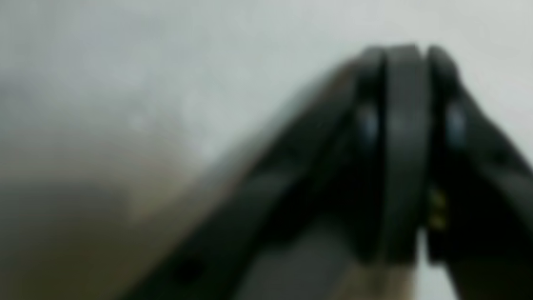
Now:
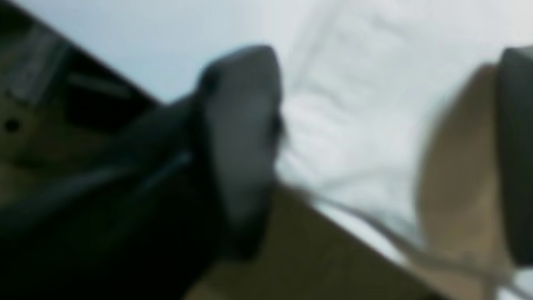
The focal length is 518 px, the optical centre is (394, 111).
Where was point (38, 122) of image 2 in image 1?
out of view
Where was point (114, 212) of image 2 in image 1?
on the gripper
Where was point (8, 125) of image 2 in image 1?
out of view
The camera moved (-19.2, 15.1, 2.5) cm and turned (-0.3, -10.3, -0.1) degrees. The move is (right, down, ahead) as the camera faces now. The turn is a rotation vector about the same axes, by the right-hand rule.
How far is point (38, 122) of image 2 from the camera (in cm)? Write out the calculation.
In image 1: out of view, so can't triangulate
Estimated depth ≈ 80.9 cm
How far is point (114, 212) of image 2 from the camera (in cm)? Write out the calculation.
In image 1: it moves with the camera, so can't triangulate
Estimated depth ≈ 6.5 cm
